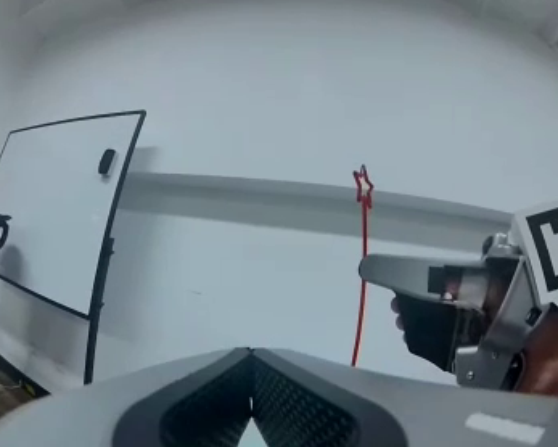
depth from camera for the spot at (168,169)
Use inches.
39.9 in.
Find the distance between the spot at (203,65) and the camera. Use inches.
46.0 in.
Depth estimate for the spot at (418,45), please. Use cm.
111.7 cm.
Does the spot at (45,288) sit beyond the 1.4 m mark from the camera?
No.
